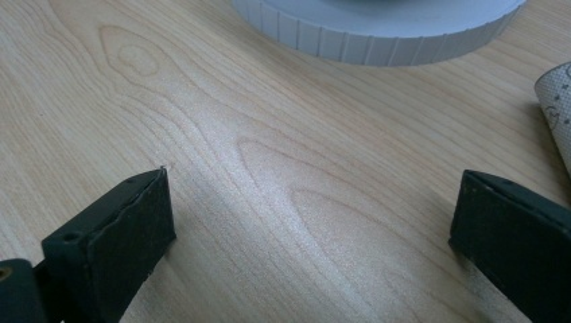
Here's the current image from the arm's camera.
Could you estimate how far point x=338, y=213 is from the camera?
98 millimetres.
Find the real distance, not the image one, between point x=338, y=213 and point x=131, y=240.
62 millimetres.
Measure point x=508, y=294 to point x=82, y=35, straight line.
189 millimetres.
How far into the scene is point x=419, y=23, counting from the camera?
121 millimetres.
